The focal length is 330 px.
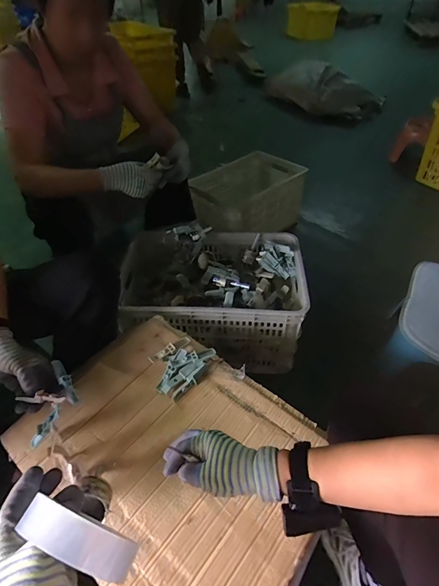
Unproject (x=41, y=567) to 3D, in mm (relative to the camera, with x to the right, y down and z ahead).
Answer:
(-152, 234, 280)

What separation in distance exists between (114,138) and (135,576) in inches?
45.95

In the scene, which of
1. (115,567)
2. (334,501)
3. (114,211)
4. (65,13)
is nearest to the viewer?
(115,567)

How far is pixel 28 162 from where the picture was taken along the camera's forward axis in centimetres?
90.6

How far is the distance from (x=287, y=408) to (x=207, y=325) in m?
0.330

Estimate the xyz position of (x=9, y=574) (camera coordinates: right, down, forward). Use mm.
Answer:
(-176, 236, 275)

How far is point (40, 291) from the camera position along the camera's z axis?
2.420ft

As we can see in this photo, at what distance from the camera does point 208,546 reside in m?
0.490

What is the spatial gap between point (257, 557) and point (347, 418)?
2.435 ft

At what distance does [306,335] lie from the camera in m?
1.020

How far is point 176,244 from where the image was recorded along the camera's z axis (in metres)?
1.040

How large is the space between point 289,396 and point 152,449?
0.682m

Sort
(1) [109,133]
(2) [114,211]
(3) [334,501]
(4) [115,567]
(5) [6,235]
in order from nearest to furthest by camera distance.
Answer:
(4) [115,567] → (3) [334,501] → (1) [109,133] → (2) [114,211] → (5) [6,235]

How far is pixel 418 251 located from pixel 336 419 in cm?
79.0

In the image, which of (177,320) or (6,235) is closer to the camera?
(177,320)

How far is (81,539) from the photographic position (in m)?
0.279

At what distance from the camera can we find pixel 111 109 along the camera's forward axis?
42.64 inches

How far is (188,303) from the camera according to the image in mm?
938

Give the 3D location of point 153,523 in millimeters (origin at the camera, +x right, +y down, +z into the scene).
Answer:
(-103, 358, 511)

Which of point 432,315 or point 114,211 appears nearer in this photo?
point 432,315

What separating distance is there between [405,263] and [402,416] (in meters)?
0.681

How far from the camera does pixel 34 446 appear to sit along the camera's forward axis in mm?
587

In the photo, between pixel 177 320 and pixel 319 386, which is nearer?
pixel 177 320
